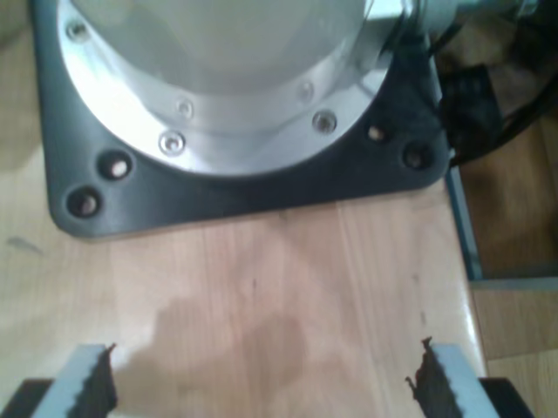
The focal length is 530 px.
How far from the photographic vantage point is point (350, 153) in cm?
18.4

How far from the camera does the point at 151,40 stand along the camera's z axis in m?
0.098

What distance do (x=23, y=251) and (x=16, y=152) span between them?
0.037 metres

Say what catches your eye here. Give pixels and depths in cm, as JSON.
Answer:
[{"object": "black base plate", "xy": [261, 187], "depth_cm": 17.7}, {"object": "silver flange", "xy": [235, 150], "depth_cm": 16.2}]

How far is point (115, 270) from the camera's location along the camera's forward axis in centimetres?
19.3

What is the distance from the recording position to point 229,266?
0.641ft

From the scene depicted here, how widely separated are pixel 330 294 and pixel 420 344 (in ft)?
0.122

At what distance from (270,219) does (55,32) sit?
0.347 feet

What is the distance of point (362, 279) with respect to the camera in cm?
19.7

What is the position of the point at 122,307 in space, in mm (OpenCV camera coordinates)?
(-56, 34, 191)

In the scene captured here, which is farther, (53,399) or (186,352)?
(186,352)

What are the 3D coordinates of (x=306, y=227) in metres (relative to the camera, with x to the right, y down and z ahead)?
(0.010, 0.005, 0.199)

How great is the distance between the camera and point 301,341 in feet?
0.632

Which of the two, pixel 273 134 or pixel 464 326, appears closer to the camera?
pixel 273 134

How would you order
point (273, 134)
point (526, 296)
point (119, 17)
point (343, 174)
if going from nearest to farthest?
point (119, 17), point (273, 134), point (343, 174), point (526, 296)

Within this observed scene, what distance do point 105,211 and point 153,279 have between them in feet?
0.098

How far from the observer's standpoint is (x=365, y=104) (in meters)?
0.182

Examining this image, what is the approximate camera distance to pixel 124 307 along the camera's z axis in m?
0.191
